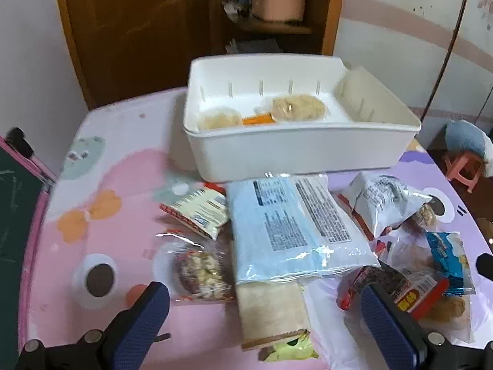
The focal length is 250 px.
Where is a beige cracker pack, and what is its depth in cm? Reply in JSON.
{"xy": [272, 314], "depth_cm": 19.3}
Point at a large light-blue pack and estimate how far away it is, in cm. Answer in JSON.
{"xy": [296, 230], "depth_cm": 22.4}
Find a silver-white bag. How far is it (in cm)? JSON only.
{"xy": [384, 201], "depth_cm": 23.8}
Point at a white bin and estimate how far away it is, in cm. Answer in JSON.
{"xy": [304, 149], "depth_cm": 28.0}
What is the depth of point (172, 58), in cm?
118.2
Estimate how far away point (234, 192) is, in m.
0.274
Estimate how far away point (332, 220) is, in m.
0.231
